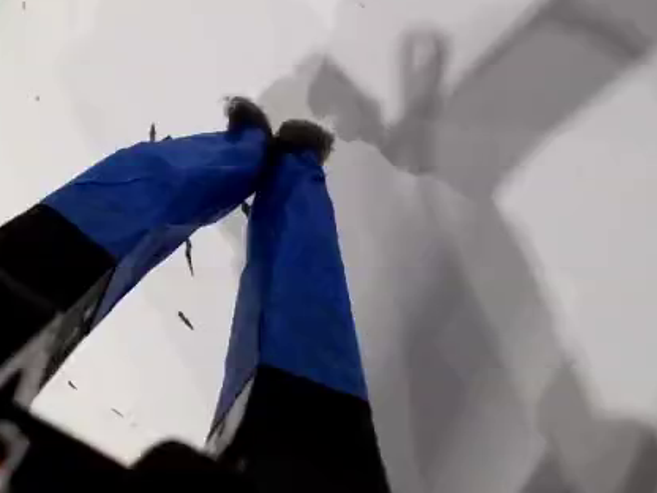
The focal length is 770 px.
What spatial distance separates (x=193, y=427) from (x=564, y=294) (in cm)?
11.3

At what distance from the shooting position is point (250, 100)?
7.40 inches

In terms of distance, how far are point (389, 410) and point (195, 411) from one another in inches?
2.45

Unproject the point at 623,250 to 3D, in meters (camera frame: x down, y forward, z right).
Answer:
(0.001, 0.152, 0.055)

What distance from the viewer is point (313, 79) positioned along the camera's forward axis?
7.03 inches

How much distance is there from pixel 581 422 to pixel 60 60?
16.8cm

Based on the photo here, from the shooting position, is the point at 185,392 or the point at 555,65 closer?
the point at 555,65

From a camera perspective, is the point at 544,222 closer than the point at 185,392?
Yes

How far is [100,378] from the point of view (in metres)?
0.237

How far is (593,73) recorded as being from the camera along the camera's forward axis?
0.148m

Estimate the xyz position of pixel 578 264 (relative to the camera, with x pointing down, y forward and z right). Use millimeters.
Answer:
(3, 157, 48)

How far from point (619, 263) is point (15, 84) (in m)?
0.181

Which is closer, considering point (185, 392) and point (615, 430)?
point (615, 430)

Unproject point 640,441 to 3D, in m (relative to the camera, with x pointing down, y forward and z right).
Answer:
(0.037, 0.158, 0.059)

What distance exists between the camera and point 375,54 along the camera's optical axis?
17.0 cm

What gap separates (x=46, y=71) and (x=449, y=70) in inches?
5.01

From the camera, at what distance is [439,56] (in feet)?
0.533

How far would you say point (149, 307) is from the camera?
22.1cm

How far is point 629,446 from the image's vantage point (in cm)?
15.9

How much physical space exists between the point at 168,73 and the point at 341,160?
5.7 centimetres

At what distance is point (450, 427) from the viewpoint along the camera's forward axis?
0.178m
